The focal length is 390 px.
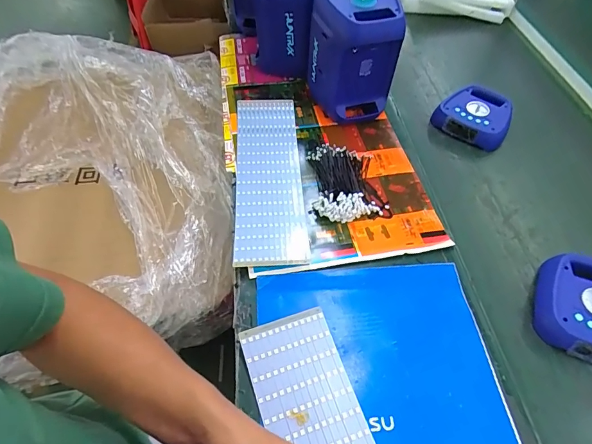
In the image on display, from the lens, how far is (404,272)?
0.647 meters

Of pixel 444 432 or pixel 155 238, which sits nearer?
pixel 444 432

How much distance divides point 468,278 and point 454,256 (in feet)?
0.143

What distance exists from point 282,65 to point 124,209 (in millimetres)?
636

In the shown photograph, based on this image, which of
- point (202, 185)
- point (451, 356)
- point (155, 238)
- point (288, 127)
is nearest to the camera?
point (451, 356)

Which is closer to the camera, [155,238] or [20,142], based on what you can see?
[155,238]

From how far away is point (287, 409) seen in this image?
0.528 metres

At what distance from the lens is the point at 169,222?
1.093 m

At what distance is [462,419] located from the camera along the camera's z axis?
523mm

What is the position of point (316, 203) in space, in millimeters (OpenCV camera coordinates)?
(37, -35, 714)

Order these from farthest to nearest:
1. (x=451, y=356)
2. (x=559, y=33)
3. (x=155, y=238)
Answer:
(x=559, y=33) → (x=155, y=238) → (x=451, y=356)

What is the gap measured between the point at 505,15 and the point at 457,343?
3.157ft

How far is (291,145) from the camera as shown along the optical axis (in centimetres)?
82.8

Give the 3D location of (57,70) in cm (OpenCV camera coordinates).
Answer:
(-80.6, -51.1, 130.7)

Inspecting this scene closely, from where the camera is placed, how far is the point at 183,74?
141.9 cm

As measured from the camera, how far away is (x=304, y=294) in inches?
24.55

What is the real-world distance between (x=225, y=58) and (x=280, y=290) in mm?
652

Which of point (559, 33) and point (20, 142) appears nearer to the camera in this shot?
point (20, 142)

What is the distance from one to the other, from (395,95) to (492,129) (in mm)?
226

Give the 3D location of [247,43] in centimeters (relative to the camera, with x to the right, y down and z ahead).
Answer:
(-13.1, -48.4, 104.7)

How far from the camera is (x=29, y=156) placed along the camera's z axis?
1.197 meters

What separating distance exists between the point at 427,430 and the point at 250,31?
980 millimetres

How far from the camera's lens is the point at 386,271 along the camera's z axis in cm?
64.8
